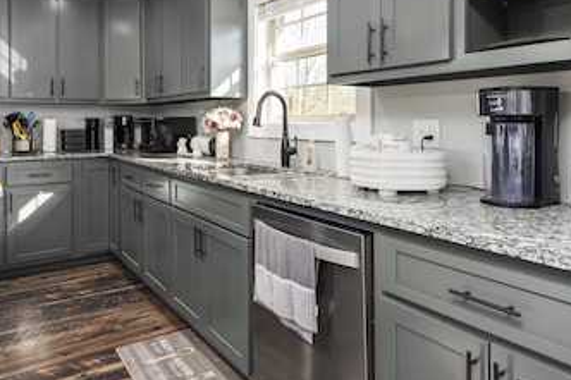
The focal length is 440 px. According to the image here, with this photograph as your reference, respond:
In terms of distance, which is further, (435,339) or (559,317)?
(435,339)

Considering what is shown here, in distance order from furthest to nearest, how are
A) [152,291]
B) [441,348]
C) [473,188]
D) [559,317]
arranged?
[152,291], [473,188], [441,348], [559,317]

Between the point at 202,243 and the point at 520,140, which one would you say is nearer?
the point at 520,140

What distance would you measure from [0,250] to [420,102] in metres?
3.25

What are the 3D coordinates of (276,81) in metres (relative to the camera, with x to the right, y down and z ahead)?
(-0.08, -0.77, 3.02)

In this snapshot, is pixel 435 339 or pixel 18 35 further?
pixel 18 35

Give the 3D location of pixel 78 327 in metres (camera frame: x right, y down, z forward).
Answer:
(-1.27, 0.82, 2.72)

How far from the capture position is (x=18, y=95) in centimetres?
364

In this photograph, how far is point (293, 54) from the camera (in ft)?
9.21

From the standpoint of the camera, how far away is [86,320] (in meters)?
2.81

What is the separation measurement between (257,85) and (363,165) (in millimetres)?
1563

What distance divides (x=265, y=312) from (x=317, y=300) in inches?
15.0

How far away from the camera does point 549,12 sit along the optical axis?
63.9 inches

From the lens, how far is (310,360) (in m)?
1.78

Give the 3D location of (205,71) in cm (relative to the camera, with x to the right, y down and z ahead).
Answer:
(-59, -87, 308)

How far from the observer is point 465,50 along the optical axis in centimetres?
157

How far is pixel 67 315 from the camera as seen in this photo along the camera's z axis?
2875 mm

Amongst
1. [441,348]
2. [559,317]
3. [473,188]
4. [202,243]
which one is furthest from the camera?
[202,243]

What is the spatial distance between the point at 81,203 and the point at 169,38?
1.62 meters

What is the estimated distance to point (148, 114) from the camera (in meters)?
4.48

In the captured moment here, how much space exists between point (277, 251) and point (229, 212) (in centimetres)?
45

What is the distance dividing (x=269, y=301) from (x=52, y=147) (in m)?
3.09

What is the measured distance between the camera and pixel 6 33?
3.50 metres
